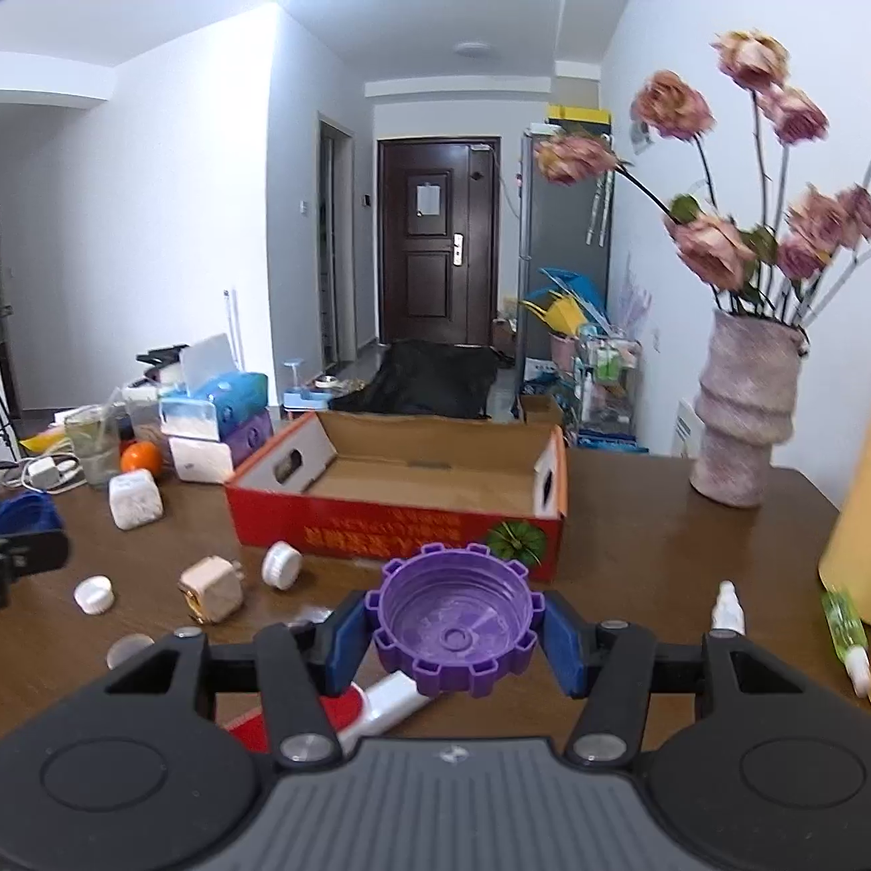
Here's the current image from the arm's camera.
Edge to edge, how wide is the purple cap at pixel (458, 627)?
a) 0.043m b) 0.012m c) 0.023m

a

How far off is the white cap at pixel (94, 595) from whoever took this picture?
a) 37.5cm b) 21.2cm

a

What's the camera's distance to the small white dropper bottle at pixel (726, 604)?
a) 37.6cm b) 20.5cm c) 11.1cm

a

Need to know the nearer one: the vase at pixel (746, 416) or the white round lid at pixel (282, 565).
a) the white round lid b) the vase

a

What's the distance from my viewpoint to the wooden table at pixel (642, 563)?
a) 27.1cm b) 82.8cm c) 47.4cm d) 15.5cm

c

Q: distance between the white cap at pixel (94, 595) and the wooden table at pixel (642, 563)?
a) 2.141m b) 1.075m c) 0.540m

c

